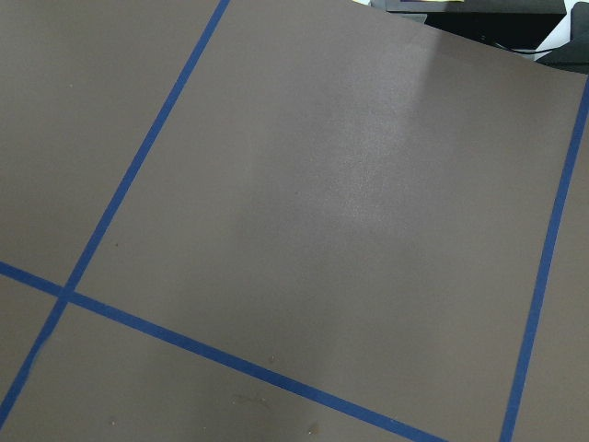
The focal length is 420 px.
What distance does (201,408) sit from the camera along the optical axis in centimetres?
35.4

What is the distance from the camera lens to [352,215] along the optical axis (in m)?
0.403

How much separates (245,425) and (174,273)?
14.4 centimetres

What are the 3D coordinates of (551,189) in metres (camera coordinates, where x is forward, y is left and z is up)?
(0.416, -0.252, 0.030)

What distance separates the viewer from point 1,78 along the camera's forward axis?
16.94 inches

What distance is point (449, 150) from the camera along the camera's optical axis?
42.4cm

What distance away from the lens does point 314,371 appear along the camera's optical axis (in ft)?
1.195

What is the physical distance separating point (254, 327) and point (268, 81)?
0.807 feet

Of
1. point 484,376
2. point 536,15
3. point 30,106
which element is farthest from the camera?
point 536,15

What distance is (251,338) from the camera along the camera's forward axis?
37.0cm

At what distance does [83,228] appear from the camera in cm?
39.2

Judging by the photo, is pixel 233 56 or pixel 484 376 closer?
pixel 484 376

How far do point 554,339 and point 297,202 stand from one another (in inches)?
10.30

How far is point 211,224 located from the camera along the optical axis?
1.300 ft

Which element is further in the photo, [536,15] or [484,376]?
[536,15]

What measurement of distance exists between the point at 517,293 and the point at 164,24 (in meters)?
0.445

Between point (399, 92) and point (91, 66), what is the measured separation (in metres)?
0.319

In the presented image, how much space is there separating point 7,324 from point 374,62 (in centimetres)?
42.9

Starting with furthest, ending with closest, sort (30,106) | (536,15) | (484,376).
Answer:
(536,15)
(30,106)
(484,376)

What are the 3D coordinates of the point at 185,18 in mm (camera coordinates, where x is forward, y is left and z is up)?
(456, 117, 215)

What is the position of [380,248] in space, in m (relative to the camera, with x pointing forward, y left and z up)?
(0.395, -0.080, -0.027)

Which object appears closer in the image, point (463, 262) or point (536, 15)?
point (463, 262)

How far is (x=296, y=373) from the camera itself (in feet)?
1.192
